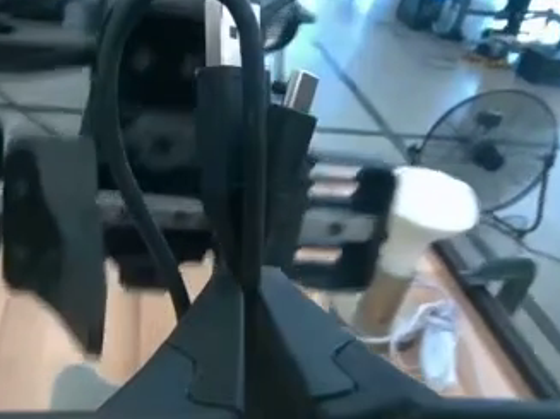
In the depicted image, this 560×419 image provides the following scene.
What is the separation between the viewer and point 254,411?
0.091 m

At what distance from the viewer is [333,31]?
185.66 inches

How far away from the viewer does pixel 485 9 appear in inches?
197.47

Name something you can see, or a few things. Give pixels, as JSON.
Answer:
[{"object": "black USB cable", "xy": [254, 94]}]

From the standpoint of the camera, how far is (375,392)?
65mm

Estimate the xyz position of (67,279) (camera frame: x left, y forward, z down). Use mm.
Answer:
(54, 135, 18)

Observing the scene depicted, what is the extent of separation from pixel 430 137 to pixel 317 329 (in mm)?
2404

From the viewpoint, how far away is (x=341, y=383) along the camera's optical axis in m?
0.066

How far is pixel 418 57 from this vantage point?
4.484m

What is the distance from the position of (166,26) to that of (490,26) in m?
5.319

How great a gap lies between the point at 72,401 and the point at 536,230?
2.549 meters

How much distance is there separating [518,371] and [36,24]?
980 millimetres

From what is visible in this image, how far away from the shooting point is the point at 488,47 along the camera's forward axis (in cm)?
464.0

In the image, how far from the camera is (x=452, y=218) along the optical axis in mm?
524

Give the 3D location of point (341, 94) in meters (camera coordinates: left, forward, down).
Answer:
(-0.369, 3.609, -0.725)

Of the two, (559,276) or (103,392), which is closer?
(103,392)

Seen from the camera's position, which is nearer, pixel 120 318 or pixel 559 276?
pixel 120 318
